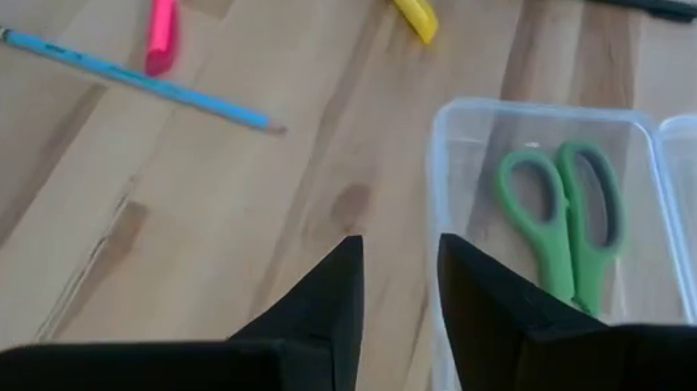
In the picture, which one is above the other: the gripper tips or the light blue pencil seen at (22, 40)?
the light blue pencil seen at (22, 40)
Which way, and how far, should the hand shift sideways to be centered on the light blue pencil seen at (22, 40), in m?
0.207 left
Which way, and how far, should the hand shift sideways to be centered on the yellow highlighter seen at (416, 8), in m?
0.027 right
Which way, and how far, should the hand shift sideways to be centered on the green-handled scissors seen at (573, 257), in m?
0.107 right
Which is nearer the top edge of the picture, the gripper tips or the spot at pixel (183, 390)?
the gripper tips
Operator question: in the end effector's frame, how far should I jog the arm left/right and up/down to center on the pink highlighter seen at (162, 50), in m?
0.126 left; 0.043 up
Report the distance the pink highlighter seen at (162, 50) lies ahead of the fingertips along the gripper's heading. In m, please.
0.158
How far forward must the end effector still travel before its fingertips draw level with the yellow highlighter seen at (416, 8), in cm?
20.0
